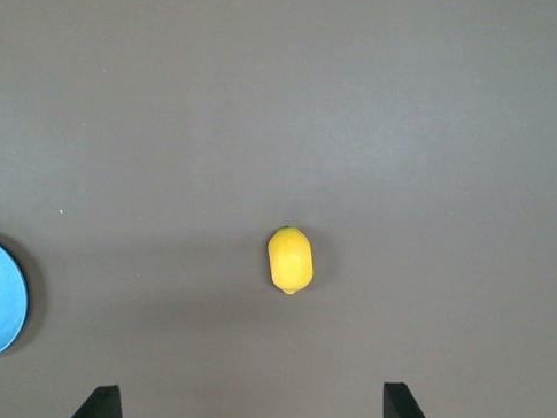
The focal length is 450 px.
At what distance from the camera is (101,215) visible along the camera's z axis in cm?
64.6

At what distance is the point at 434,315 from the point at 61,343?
55.7cm

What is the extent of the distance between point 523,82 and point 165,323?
23.69 inches

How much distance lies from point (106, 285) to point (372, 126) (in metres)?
0.447

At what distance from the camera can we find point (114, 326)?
657 millimetres

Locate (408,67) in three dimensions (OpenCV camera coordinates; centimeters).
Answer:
(17.5, -19.0, 60.4)

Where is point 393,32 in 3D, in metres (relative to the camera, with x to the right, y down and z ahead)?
(0.154, -0.235, 0.602)

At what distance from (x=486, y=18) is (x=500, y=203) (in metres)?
0.247

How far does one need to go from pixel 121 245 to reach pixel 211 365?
0.223 metres

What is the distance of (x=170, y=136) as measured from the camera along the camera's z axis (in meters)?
0.632

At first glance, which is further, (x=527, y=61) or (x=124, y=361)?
(x=124, y=361)

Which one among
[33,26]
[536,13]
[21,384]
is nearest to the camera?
[536,13]

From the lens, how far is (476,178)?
0.609 metres

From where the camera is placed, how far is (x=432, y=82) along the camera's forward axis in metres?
0.603

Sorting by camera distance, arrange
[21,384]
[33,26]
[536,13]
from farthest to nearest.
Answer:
[21,384], [33,26], [536,13]

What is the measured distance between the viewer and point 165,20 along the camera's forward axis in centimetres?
62.1

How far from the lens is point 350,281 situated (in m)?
0.630

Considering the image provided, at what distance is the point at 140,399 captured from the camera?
0.663 m

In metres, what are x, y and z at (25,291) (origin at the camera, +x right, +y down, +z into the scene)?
(-0.367, 0.120, 0.640)

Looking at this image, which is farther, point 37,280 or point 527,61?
point 37,280

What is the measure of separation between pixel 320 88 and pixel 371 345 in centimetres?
36.9

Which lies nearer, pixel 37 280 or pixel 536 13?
pixel 536 13

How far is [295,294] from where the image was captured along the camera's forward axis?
2.088 feet
